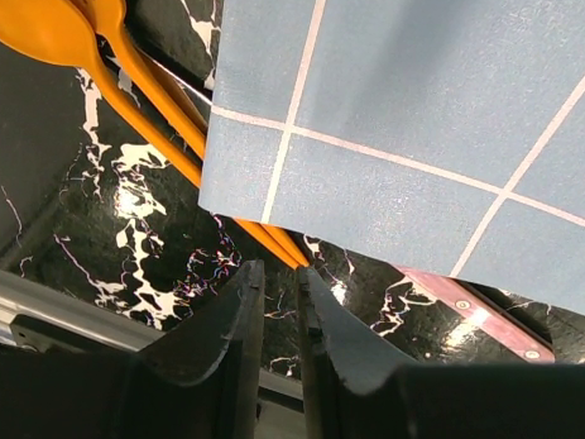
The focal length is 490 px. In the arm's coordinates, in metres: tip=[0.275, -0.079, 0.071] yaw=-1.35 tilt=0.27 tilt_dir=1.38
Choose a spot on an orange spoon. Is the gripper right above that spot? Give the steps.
Orange spoon: pixel (10, 3)
Where the gripper would land: (318, 161)
Gap right in the picture ≈ -0.107 m
Gap up in the picture ≈ 0.053 m
Picture right, in the arm's axes = (cos(yaw), sin(yaw)) = (cos(-1.35), sin(-1.35)) = (0.219, -0.976)
Picture up, in the arm's axes = (-sin(yaw), cos(yaw)) = (0.976, 0.219)
Move = gap right · picture right + gap up · picture up = -0.107 · (0.219, -0.976) + 0.053 · (0.976, 0.219) = (0.028, 0.116) m
New position = tip + move = (0.275, -0.079) + (0.028, 0.116) = (0.303, 0.037) m
Length of the move = √(0.028² + 0.116²) = 0.119 m
Lined up (within 0.02 m)? 0.119 ≥ 0.02, so no
